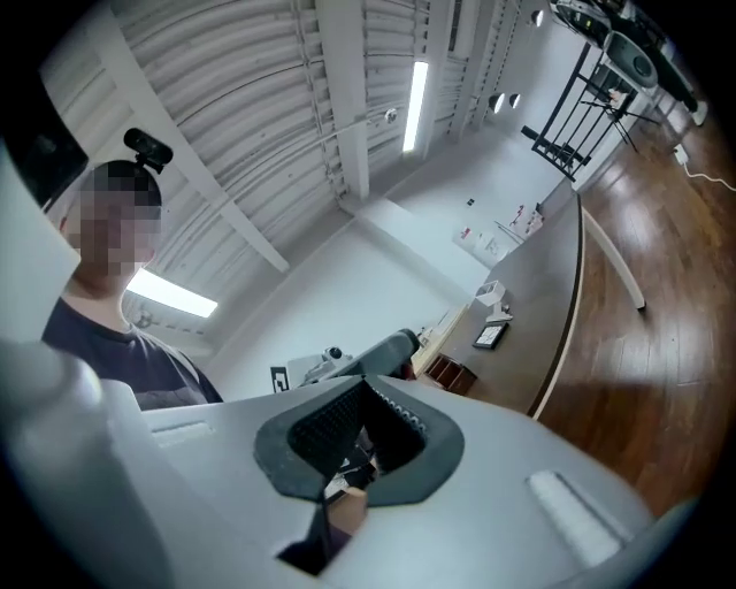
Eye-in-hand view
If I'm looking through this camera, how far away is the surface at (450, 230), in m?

2.557

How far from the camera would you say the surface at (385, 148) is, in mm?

2426

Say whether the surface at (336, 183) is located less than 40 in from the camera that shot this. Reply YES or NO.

NO.

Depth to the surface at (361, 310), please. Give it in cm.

218.6

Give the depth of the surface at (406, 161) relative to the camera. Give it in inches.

116.9

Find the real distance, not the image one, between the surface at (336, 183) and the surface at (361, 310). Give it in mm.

1835

